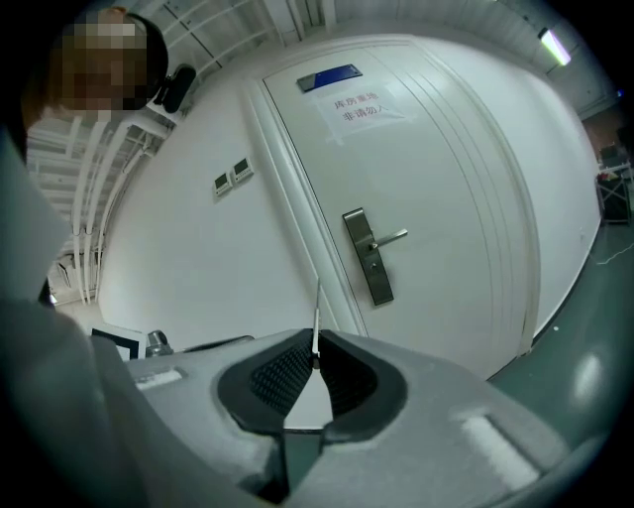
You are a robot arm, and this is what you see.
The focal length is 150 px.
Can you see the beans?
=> Nope.
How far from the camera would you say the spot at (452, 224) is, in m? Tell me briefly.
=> About 0.412 metres.
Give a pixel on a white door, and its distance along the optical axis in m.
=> (446, 199), 0.408 metres
